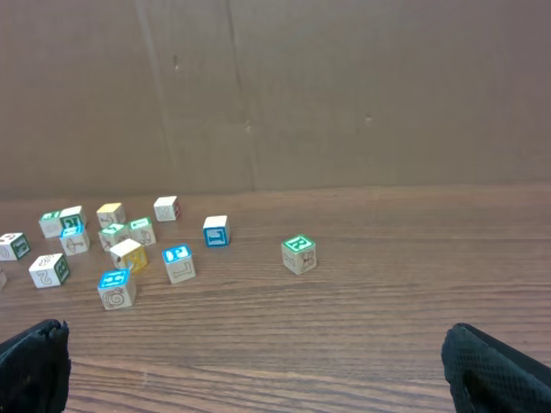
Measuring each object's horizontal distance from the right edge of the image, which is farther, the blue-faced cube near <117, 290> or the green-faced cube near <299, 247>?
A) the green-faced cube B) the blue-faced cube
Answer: B) the blue-faced cube
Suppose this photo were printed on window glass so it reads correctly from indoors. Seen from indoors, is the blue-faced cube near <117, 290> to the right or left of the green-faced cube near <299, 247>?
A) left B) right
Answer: A) left
